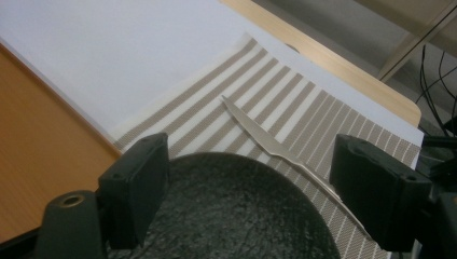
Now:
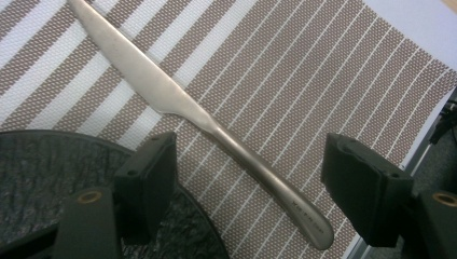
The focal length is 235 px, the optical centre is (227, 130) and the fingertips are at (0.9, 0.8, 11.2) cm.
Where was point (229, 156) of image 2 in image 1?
[309, 181]
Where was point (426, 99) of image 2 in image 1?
[405, 159]
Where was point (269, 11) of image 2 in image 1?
[315, 113]
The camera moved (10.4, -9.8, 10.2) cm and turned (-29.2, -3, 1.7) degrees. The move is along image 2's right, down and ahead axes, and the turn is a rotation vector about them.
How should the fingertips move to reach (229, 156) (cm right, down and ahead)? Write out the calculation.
Same point in image 1: (309, 181)
Lens distortion: small
With the camera's turn undone = (309, 181) rotated by (29.2, 3, -1.7) degrees = (325, 55)
Parallax in y = 55 − 156 = -101 px
Pixels from centre = 55 − 130 = -75 px
Depth = (focal length × move down − pixels from centre × move ahead) / parallax = (235 × (-9.8) − (-75) × 10.2) / (-101) = (-2303 − (-765)) / (-101) = -1538 / (-101) = 15.2 cm
Right of the camera = (x − centre x) × depth / focal length = (229 − 227) × 15.2 / 235 = 0.1 cm
Down from the camera = (y − centre y) × depth / focal length = (156 − 130) × 15.2 / 235 = 1.7 cm
Offset = (right, down, depth) − fingertips = (0.1, 1.7, 15.2) − (0.9, 0.8, 11.2) = (-0.8, 0.9, 4.0) cm
Between the fingers? no
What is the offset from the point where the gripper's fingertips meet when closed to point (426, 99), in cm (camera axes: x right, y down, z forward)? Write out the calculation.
Same point in image 1: (405, 159)
Lens distortion: small
With the camera's turn undone = (405, 159) rotated by (29.2, 3, -1.7) degrees = (440, 26)
Parallax in y = 26 − 99 = -73 px
Pixels from centre = 26 − 130 = -104 px
Depth = (focal length × move down − pixels from centre × move ahead) / parallax = (235 × (-9.8) − (-104) × 10.2) / (-73) = (-2303 − (-1060.8)) / (-73) = -1242.2 / (-73) = 17.0 cm
Right of the camera ≈ 14.6 cm
Down from the camera ≈ -2.2 cm
Offset = (right, down, depth) − fingertips = (14.6, -2.2, 17.0) − (0.9, 0.8, 11.2) = (13.7, -3.0, 5.8) cm
Between the fingers? no
